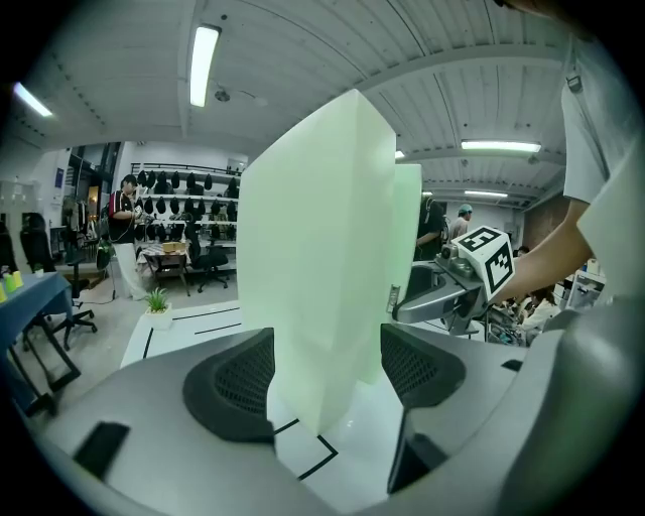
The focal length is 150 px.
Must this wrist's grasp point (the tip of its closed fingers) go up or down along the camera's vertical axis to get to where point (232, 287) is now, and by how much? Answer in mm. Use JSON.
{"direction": "down", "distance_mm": 467}

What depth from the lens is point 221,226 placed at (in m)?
2.393

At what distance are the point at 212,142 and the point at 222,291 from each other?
304.8cm

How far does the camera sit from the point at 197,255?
191.4 centimetres

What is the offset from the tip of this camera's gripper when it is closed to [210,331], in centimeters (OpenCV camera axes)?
(-26.4, 11.8, 16.2)

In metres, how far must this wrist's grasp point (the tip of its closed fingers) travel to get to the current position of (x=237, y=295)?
2.284

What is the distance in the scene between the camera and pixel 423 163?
3.038m

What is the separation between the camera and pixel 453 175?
3206 millimetres

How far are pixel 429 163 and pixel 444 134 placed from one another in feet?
4.151

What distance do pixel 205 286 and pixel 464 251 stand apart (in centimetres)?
278.5

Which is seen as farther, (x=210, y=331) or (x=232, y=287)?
(x=232, y=287)

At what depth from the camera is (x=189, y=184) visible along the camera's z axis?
1861 mm

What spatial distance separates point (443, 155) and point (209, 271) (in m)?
4.763

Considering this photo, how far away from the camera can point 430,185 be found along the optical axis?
409.6 cm

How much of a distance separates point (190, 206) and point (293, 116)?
7.352 feet

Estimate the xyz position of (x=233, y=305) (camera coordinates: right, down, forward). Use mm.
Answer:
(-260, 146, 384)

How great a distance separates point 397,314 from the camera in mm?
153

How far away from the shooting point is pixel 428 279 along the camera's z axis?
8.46 inches

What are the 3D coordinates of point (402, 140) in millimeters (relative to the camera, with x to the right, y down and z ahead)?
(1493, -2199, 2342)

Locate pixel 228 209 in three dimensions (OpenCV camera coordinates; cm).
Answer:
(-167.6, -79.2, 233.3)

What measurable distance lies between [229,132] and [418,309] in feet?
12.876

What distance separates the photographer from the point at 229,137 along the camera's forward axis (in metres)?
2.452
